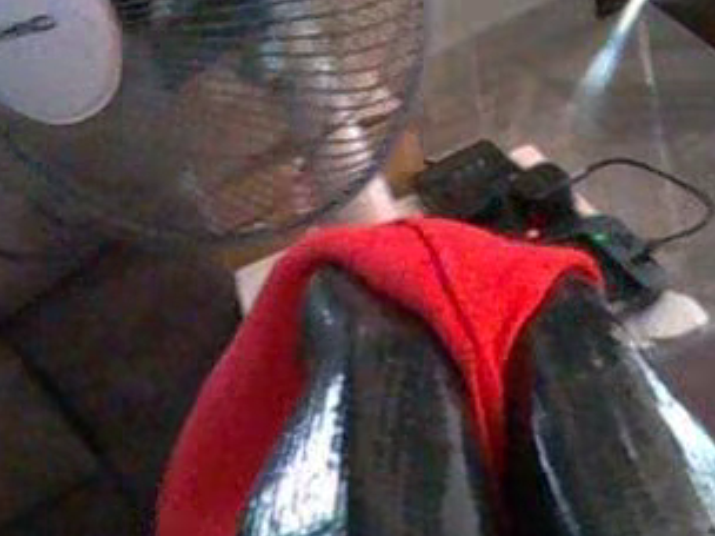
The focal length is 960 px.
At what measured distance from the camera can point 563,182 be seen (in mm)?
784

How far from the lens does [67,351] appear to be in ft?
2.923

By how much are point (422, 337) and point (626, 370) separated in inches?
0.58

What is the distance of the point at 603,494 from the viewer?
0.061 metres

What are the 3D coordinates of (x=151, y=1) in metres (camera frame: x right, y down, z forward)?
(-0.098, -0.127, 0.454)

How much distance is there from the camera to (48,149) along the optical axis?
1.708ft

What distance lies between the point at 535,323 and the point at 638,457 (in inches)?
0.58

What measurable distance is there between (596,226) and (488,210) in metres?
0.098

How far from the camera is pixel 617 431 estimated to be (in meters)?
0.063

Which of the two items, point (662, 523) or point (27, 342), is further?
point (27, 342)

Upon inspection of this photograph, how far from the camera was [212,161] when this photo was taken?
1.680ft

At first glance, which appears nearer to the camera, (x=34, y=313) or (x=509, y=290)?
(x=509, y=290)

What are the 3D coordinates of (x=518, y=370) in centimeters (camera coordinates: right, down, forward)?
(1.2, 0.8, 7.0)

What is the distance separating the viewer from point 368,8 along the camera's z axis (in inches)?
17.23

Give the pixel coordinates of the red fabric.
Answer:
(219,497)

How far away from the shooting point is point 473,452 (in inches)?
2.49

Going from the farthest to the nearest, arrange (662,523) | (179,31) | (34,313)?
(34,313) → (179,31) → (662,523)

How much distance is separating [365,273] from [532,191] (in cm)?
73.4
